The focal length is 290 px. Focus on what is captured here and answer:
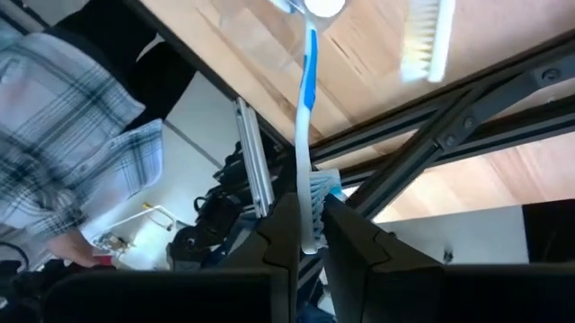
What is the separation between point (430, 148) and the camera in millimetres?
227

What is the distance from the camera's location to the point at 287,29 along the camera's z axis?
27.9 cm

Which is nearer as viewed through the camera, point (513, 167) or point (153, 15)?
point (513, 167)

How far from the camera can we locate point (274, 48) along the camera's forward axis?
11.87 inches

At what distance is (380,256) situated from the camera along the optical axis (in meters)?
0.062

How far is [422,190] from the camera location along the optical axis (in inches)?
14.36

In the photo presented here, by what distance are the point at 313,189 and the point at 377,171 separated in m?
0.153

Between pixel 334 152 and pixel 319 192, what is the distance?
0.848 ft

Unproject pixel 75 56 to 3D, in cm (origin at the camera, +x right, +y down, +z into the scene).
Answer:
(-42.2, -20.2, 57.7)

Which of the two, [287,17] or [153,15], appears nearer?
[287,17]

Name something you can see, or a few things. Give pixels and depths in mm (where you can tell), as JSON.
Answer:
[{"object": "plaid shirt", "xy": [72, 135], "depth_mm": 575}, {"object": "blue-and-white toothbrush", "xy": [308, 108]}]

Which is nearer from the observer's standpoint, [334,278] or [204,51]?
[334,278]

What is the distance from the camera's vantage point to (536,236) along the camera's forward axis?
0.444 metres

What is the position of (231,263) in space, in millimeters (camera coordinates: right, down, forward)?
(-11, 22, 59)

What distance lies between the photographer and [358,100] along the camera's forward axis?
30.6cm

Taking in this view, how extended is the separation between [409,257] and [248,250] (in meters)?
0.035

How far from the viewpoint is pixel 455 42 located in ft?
0.750

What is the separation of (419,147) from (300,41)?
149 mm
